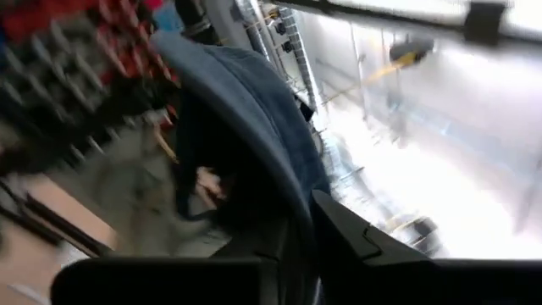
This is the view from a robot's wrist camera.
> How much is the distance from the point at column 284, row 219 to the point at column 450, row 157, in cm? Roughly is fine. Spell it out.
three hundred thirty-six centimetres
> How far does the camera sit from the point at column 450, row 157, in cm? Roughly is fine. Spell it out.
two hundred eighty-six centimetres
> Roughly how far is the point at column 85, row 120 from the point at column 385, row 223 in the actual scene, in cm? Roughly is fine. Spell it out.
four hundred twenty-five centimetres
> Looking at this photo, would you say the point at column 328, row 119 is nearer to the camera than the point at column 284, row 219? (Y/N)
N
